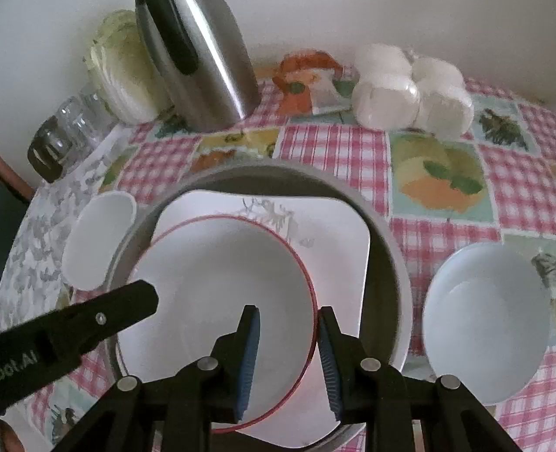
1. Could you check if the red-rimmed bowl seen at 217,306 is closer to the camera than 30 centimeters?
Yes
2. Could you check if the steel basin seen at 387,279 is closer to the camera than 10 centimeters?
No
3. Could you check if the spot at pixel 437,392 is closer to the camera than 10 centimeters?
Yes
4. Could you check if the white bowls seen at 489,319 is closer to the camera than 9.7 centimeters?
No
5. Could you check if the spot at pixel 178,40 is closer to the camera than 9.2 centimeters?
No
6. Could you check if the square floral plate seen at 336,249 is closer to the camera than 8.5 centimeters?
No
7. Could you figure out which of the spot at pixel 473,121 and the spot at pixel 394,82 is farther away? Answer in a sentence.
Of the spot at pixel 473,121 and the spot at pixel 394,82, the more distant from the viewpoint is the spot at pixel 473,121.
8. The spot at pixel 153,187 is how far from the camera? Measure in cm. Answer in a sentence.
The camera is separated from the spot at pixel 153,187 by 32.5 centimeters.
